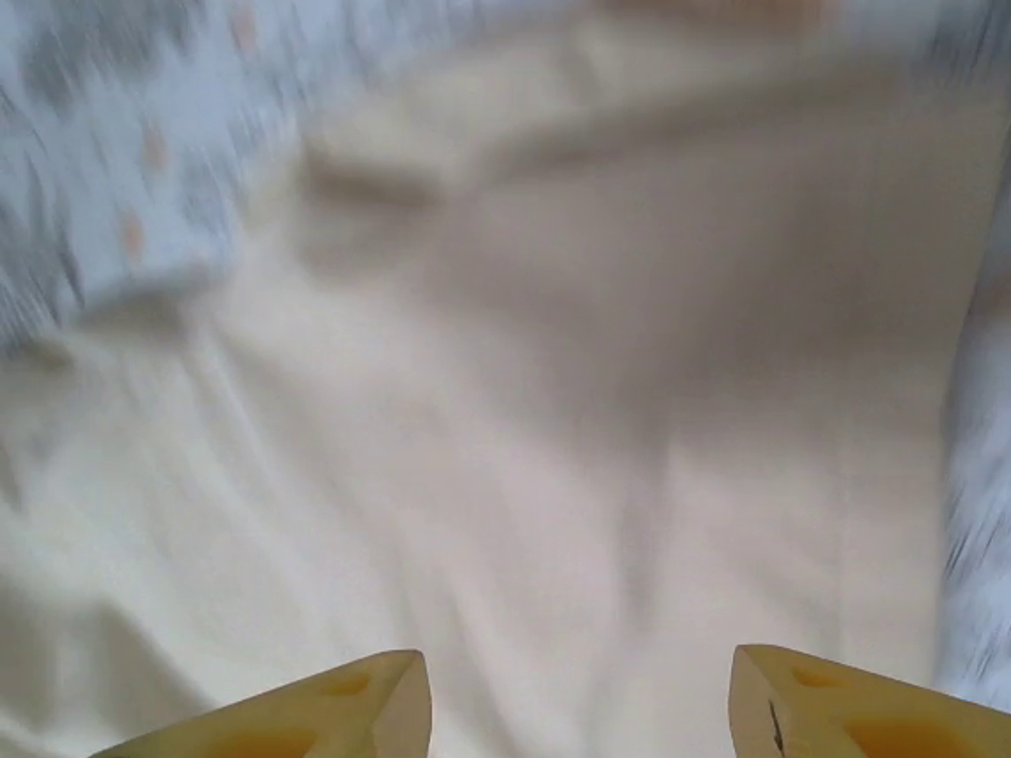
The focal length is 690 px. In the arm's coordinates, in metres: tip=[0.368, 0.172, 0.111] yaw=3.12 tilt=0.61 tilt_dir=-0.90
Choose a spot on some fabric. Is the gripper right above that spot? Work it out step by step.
Fabric: pixel (581, 719)
Spot straight below the gripper: (729, 556)
Offset right in the image ≈ -0.044 m
Offset up in the image ≈ -0.051 m
Image right, in the arm's axes = (cos(yaw), sin(yaw)) = (cos(3.12), sin(3.12)) = (-1.000, 0.022)
Image up, in the arm's axes = (-sin(yaw), cos(yaw)) = (-0.022, -1.000)
Move = offset right × image right + offset up × image up = -0.044 × (-1.000, 0.022) + (-0.051) × (-0.022, -1.000) = (0.045, 0.050) m
Goal = tip + move = (0.368, 0.172) + (0.045, 0.050) = (0.413, 0.222) m
Length of the move = √(0.045² + 0.050²) = 0.067 m
Lined up (within 0.02 m)? 0.067 ≥ 0.02, so no
